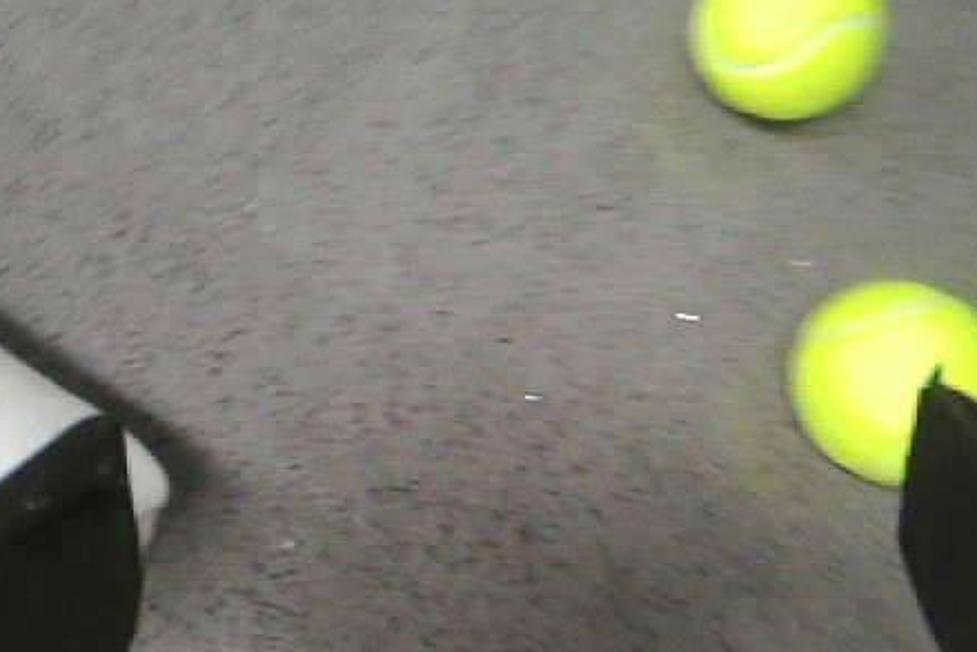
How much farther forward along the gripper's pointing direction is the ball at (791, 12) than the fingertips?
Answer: 28.9 centimeters
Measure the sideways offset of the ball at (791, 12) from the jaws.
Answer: 9.8 centimeters right
